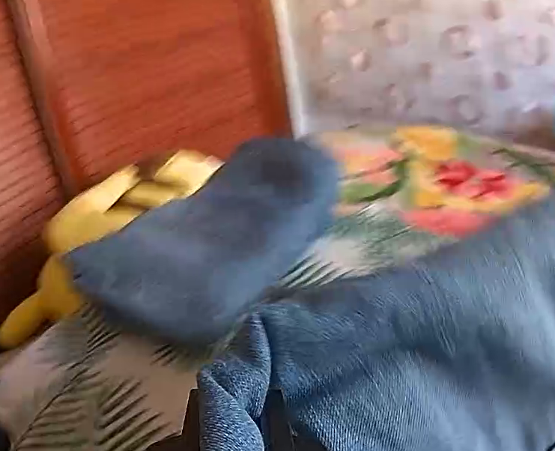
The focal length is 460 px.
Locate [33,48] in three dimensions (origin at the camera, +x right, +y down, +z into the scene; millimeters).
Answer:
(-433, -340, 739)

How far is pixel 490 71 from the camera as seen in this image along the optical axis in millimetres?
1792

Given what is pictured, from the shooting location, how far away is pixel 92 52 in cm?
85.6

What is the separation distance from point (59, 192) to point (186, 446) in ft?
2.86

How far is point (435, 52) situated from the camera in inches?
74.49

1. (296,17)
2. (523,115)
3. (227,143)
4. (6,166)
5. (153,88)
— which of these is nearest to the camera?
(6,166)

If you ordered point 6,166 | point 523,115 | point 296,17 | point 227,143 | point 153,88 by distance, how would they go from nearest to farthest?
point 6,166
point 153,88
point 227,143
point 523,115
point 296,17

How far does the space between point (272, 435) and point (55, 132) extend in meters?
0.86

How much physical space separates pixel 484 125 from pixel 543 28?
533 mm

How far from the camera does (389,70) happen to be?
2.06m

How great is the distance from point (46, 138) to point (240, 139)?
58.5cm

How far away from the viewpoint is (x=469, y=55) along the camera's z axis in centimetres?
181.1

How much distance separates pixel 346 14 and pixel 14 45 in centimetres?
165.5

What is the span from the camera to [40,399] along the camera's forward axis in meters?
0.25

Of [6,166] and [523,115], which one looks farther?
[523,115]

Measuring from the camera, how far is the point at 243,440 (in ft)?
0.30

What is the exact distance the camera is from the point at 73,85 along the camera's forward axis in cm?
83.0

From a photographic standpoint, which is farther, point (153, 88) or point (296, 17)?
point (296, 17)

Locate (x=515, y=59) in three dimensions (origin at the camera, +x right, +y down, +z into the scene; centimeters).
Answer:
(99.6, -71.5, 170.7)

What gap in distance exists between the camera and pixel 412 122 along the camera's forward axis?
2.12 meters

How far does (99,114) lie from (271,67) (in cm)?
63.4

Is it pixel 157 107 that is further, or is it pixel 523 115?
pixel 523 115

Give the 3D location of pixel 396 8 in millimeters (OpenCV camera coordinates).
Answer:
(535, -965, 1885)
